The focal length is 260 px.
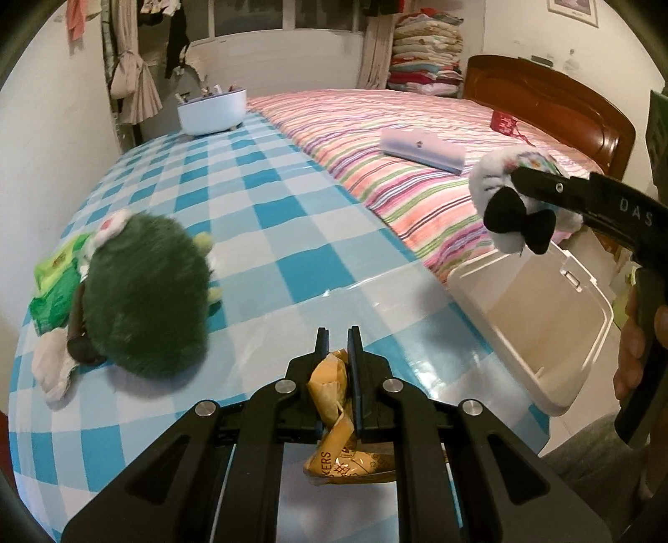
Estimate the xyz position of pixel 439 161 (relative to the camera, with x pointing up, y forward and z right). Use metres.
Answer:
(0.188, 0.374, 0.173)

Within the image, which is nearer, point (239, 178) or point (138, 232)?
point (138, 232)

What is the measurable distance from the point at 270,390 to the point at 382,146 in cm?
42.8

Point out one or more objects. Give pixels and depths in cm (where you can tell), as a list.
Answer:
- striped bed [417, 166]: 38.7 cm
- green plush toy [141, 292]: 11.1 cm
- green packet [52, 284]
- white round tub [211, 109]: 52.9 cm
- crumpled yellow snack wrapper [331, 388]: 7.6 cm
- open white bin [538, 313]: 29.0 cm

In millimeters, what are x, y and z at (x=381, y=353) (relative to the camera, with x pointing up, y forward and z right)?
(-54, 170, 32)

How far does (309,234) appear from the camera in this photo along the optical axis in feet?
0.86

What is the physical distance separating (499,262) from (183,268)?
0.973 ft

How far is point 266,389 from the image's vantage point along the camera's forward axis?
0.07m

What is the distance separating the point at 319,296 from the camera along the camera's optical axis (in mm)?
205

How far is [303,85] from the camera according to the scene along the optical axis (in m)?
2.16

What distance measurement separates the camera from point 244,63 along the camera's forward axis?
5.673ft

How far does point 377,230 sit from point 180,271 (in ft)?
0.64

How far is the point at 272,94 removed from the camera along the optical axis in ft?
6.87

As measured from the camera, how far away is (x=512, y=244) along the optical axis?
0.436 ft

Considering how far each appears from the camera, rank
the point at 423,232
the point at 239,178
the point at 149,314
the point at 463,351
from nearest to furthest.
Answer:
the point at 149,314 → the point at 463,351 → the point at 423,232 → the point at 239,178

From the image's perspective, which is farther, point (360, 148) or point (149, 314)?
point (360, 148)

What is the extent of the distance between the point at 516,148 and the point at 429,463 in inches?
7.25

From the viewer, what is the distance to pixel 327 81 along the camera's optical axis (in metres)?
2.21
